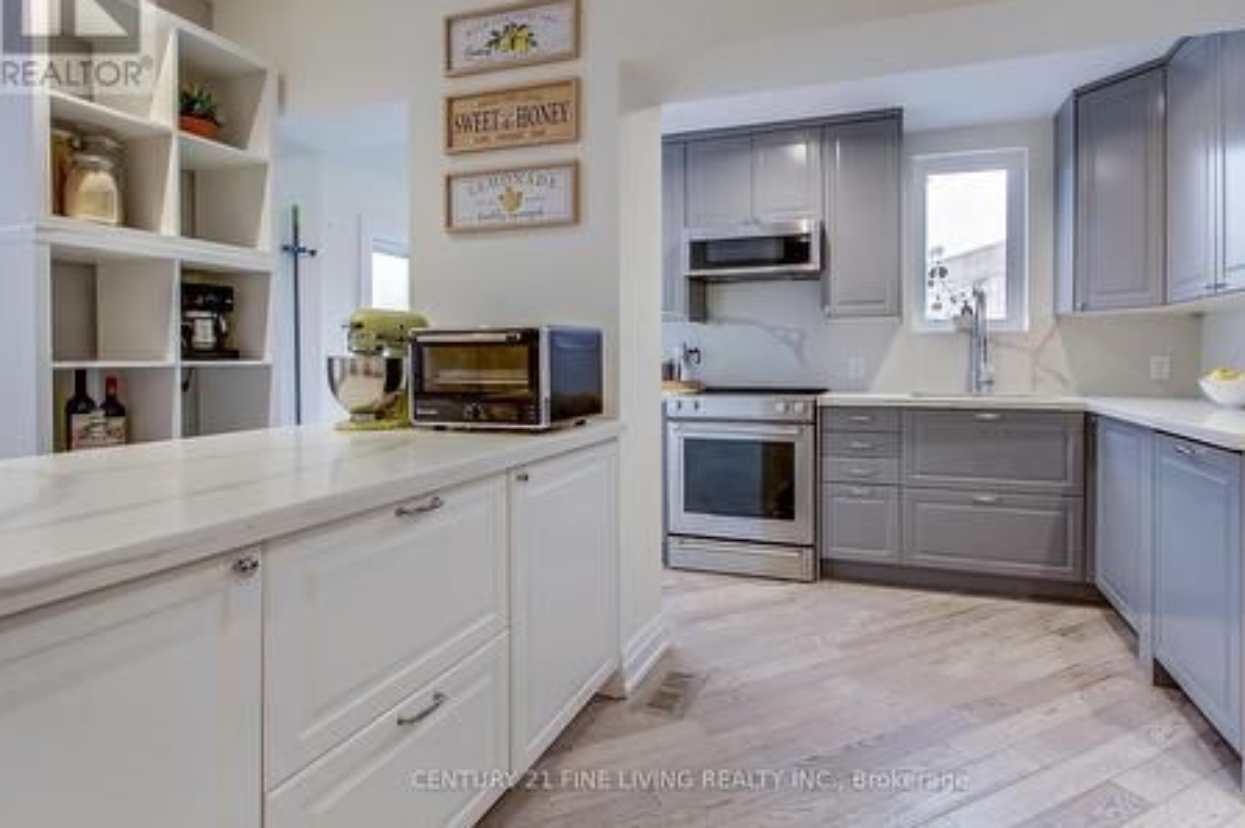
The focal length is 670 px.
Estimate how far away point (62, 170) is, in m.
1.974
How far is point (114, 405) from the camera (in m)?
2.164
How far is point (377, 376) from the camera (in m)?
1.909
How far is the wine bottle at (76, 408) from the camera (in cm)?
207.4
